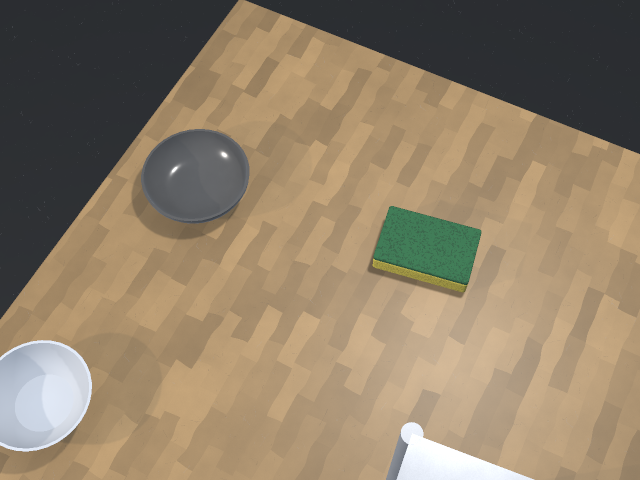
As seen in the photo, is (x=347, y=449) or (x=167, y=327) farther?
(x=167, y=327)

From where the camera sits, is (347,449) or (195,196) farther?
(195,196)

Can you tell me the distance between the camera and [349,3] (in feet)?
7.553

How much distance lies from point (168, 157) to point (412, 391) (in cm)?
41.3

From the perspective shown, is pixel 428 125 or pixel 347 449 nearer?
pixel 347 449

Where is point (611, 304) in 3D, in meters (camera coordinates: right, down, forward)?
(0.333, 0.074, 0.922)

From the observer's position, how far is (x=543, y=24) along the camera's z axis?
88.89 inches

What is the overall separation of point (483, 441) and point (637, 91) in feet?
5.187

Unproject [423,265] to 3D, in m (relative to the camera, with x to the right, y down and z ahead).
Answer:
(0.118, 0.029, 0.917)

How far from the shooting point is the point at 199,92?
1068 millimetres

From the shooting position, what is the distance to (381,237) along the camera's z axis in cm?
93.4

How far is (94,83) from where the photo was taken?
2.181 m

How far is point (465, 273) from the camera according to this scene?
0.912 m

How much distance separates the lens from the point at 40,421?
2.833 ft

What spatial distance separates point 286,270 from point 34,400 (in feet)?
1.023

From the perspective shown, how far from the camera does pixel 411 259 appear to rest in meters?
0.920

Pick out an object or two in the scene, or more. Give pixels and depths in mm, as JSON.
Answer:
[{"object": "sponge", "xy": [427, 248], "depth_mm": 927}]

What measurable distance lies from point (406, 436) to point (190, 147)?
1.912 ft
